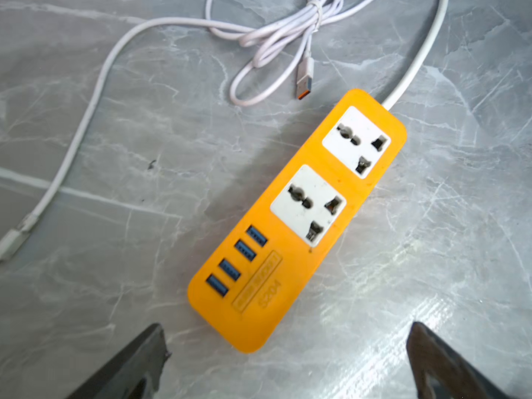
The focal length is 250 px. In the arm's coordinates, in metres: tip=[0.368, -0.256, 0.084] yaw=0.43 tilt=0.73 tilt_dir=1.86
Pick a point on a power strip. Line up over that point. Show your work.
Power strip: pixel (247, 285)
Where the gripper would land: (278, 315)
Gap right in the picture: about -0.017 m
Gap up in the picture: about 0.016 m
Picture right, in the arm's axes = (cos(yaw), sin(yaw)) = (cos(0.43), sin(0.43)) = (0.909, 0.417)
Picture up, in the arm's axes = (-sin(yaw), cos(yaw)) = (-0.417, 0.909)
Move = gap right * picture right + gap up * picture up = -0.017 * (0.909, 0.417) + 0.016 * (-0.417, 0.909) = (-0.022, 0.007) m
Goal = tip + move = (0.368, -0.256) + (-0.022, 0.007) = (0.346, -0.249) m
Length of the move = sqrt((-0.022)^2 + 0.007^2) = 0.023 m
Lined up before the move (within 0.02 m)? 0.023 >= 0.02, so no
